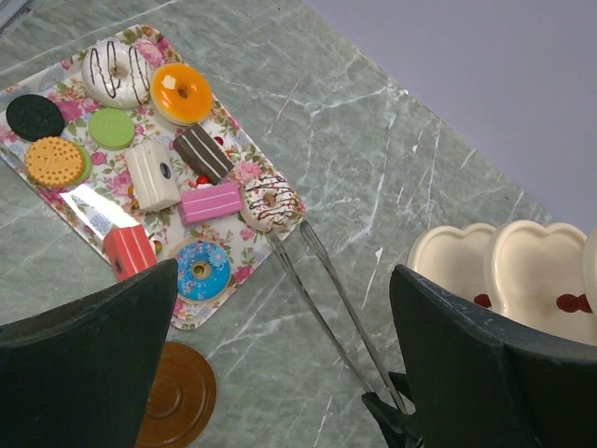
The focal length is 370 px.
Is the pixel column number of the floral tray at 96,205 higher than that of the image's centre column? No.
If you stood in front of the camera, facing it, which way, right or left, would you turn your head to look straight at the floral tray at 96,205? Right.
